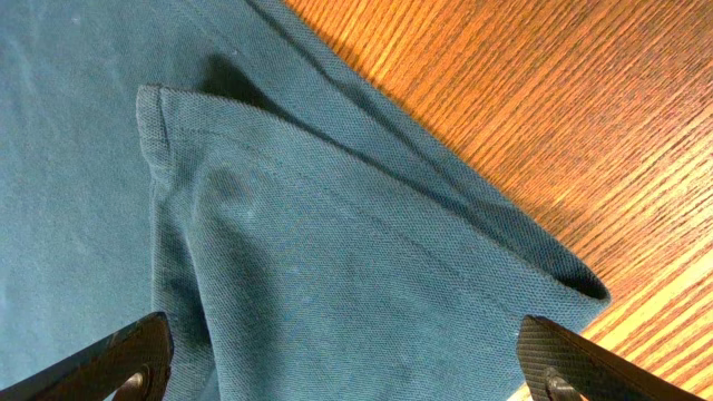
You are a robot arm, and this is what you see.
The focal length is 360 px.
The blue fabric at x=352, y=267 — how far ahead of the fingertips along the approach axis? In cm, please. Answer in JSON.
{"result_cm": 5.6}

